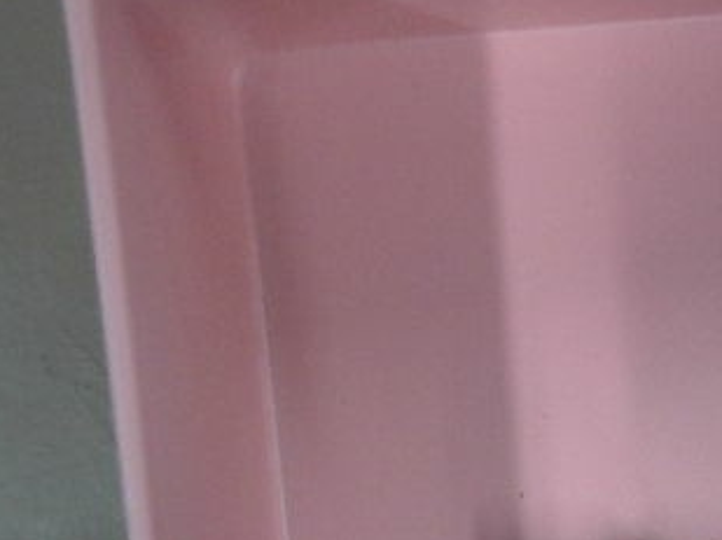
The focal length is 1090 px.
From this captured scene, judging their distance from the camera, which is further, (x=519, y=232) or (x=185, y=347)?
(x=519, y=232)

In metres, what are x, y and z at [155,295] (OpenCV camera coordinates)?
(-0.036, 0.005, 0.196)

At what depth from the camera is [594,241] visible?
0.26 metres

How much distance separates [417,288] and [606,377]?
0.05 meters

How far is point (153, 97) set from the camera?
208mm

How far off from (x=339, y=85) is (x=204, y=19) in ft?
0.12

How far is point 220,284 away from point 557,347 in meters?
0.08

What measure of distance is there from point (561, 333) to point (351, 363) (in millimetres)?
51

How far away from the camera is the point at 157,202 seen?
203mm

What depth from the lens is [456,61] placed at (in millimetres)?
257

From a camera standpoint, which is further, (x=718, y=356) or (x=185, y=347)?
(x=718, y=356)

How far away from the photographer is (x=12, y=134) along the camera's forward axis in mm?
267

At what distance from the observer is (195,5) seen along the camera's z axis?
0.23 meters

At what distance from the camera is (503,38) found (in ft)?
0.85

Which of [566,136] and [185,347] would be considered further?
[566,136]

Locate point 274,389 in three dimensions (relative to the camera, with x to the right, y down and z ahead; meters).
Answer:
(-0.020, 0.028, 0.256)

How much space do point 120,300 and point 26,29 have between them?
111 mm

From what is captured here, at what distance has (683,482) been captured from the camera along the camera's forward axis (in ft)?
0.84

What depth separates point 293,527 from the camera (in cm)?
25.6

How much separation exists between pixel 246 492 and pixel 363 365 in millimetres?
41

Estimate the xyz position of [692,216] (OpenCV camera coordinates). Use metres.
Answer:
(0.080, -0.013, 0.257)
